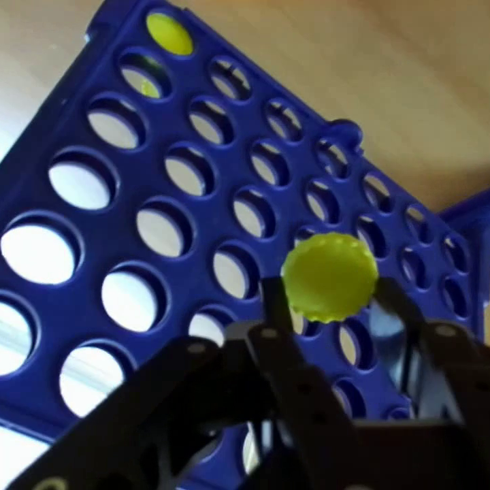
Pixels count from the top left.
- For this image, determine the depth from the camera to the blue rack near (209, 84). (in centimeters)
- 21.5 cm
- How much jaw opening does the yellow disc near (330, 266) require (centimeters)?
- 3.0 cm
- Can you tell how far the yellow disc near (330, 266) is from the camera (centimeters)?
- 16.2 cm
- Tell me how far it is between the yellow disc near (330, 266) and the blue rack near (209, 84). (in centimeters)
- 10.3 cm
